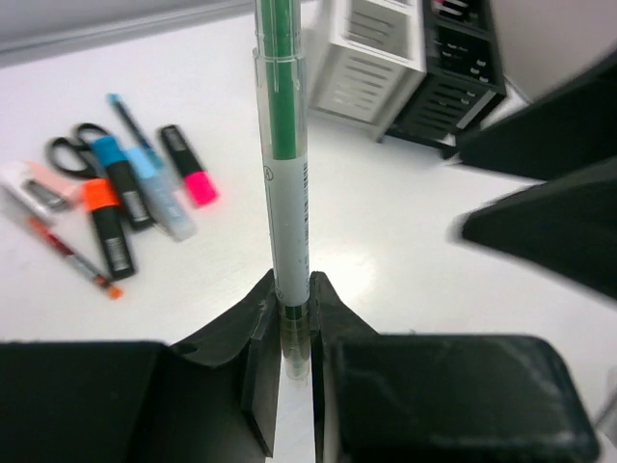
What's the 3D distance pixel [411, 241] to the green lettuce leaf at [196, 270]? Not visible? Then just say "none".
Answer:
none
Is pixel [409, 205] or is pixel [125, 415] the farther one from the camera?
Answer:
Pixel [409, 205].
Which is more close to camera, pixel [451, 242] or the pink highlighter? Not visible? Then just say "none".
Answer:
The pink highlighter.
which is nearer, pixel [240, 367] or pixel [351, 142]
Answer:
Pixel [240, 367].
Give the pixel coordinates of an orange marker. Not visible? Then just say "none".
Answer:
[104, 222]
